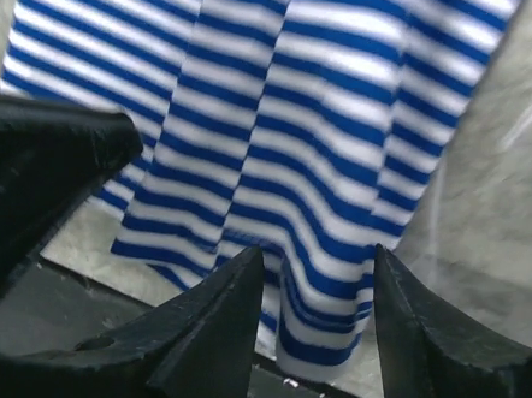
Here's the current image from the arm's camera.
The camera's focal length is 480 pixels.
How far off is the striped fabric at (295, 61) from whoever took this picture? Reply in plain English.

I'd estimate 139 millimetres.

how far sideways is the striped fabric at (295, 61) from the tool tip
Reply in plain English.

Something like 6 millimetres left.

